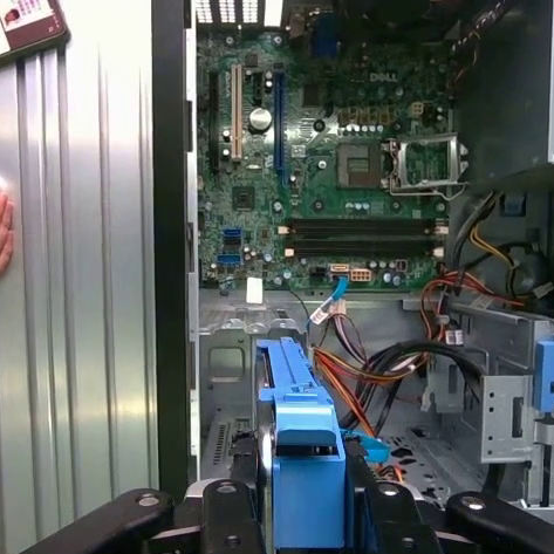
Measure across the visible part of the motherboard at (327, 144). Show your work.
Physical span: about 22.1 cm
Edge pixels: (326, 286), (329, 53)
Apparent span = sqrt((329 - 326)^2 + (286 - 53)^2) = 233 px
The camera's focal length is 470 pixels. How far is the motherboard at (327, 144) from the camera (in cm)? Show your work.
Depth = focal length * physical span / apparent span = 470 * 22.1 / 233 = 44.6 cm
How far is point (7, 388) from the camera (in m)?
0.46
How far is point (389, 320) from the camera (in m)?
0.46
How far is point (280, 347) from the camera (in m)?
0.24
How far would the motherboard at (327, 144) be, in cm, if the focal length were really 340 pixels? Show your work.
Depth = focal length * physical span / apparent span = 340 * 22.1 / 233 = 32.2 cm
